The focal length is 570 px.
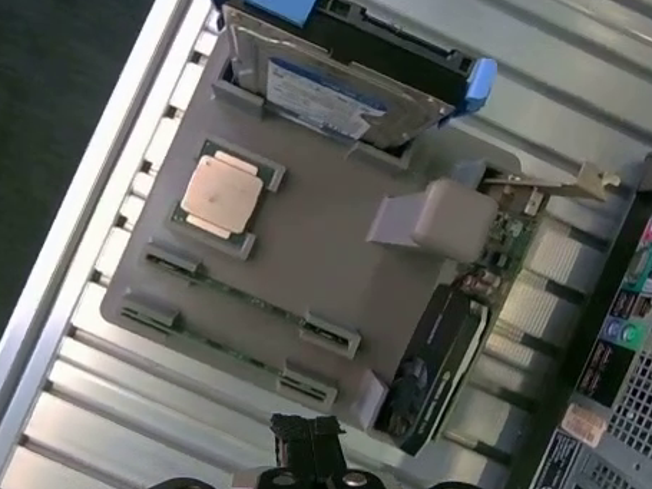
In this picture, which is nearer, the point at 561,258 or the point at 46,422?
the point at 46,422

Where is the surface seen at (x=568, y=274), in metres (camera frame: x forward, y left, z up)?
(0.396, -0.163, -0.020)

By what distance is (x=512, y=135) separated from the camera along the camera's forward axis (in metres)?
0.390

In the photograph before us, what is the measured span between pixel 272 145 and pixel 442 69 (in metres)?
0.161

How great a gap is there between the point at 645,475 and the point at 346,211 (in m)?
0.215

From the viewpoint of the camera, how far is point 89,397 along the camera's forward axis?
0.366m

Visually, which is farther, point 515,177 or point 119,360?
point 119,360

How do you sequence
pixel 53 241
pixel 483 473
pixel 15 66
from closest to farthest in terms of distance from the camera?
pixel 53 241
pixel 483 473
pixel 15 66

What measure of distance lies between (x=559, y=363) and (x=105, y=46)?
1119mm

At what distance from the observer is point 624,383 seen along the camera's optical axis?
34.2cm

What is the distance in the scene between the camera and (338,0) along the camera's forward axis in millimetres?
220

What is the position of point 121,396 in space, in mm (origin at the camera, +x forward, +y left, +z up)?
(367, 136, -101)

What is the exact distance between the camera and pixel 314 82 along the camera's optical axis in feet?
0.856

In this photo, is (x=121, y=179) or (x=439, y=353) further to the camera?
(x=121, y=179)

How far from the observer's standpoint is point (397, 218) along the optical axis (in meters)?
0.319

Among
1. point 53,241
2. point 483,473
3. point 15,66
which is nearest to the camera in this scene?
point 53,241

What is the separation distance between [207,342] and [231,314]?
0.078 feet

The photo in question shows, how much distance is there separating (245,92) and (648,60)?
0.280 m

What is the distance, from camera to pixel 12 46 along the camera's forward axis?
1.142 m

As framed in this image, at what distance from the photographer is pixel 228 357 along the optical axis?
0.364 metres

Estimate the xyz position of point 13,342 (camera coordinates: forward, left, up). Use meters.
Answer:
(0.357, 0.206, -0.065)

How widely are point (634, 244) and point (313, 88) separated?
244 mm

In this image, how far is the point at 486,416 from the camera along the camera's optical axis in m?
0.395
